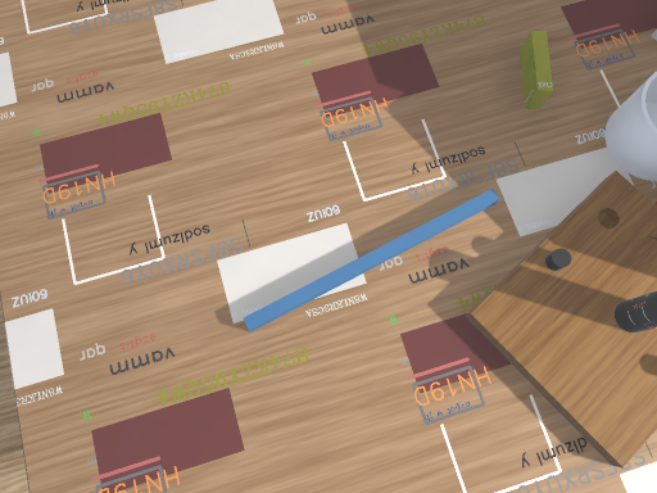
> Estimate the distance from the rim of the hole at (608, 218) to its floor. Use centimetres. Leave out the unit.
1.3
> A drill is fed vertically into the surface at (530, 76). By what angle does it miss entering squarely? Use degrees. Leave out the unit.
89
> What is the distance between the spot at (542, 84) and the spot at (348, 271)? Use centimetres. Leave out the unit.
26.9
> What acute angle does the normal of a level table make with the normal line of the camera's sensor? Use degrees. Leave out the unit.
15
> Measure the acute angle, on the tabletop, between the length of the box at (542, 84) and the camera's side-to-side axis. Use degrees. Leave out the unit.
89
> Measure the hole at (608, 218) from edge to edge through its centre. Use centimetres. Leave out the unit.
2.1
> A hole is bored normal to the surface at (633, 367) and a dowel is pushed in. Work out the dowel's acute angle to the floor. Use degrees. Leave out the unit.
90
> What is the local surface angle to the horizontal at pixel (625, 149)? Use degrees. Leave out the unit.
90
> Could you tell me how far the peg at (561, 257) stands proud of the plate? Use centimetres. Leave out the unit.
1.5
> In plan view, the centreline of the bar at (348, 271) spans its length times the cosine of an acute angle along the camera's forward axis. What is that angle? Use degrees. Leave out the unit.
60
